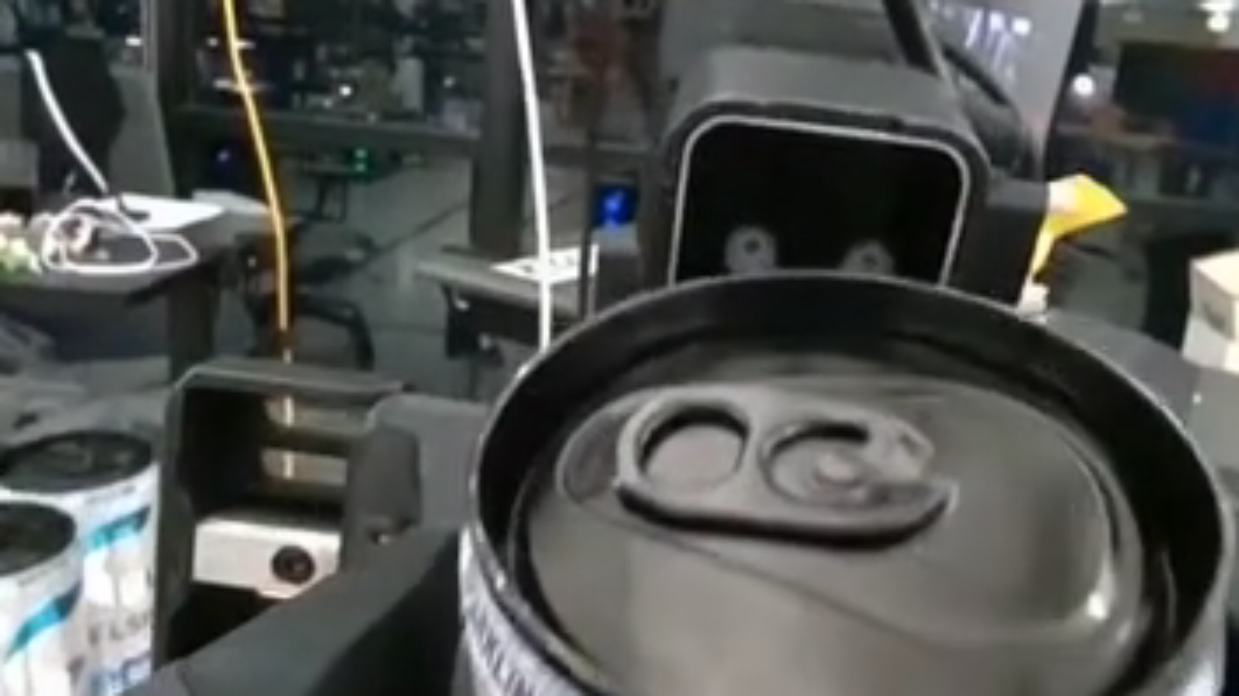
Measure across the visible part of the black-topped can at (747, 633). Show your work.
Actual size ≈ 5.0 cm
Opposite edges: (467, 633), (1219, 633)
Apparent size = 1219 − 467 = 752 px
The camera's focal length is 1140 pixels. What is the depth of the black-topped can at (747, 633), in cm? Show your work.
Depth = focal length × actual size ÷ apparent size = 1140 × 5.0 ÷ 752 = 7.6 cm
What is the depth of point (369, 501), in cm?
17.4
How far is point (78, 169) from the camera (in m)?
2.69
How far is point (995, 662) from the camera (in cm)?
7.2
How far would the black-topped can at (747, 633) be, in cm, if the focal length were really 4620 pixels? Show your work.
Depth = focal length × actual size ÷ apparent size = 4620 × 5.0 ÷ 752 = 30.7 cm
